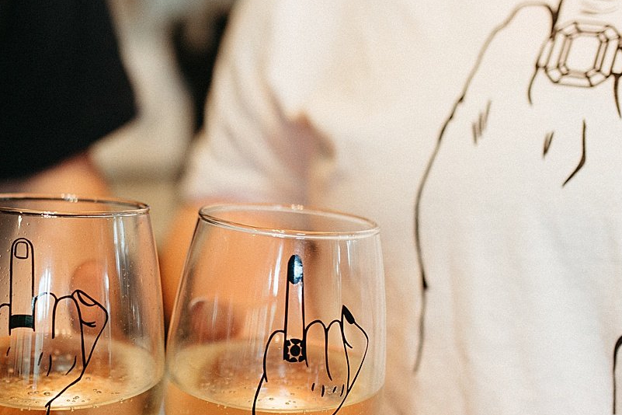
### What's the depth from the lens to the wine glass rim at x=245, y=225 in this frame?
Estimated at 45.1cm.

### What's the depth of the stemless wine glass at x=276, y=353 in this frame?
Estimated at 45.5cm.

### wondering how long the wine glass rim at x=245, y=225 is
Probably 7.1cm.

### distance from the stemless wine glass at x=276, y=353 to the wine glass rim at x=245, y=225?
Just about 4.9cm.

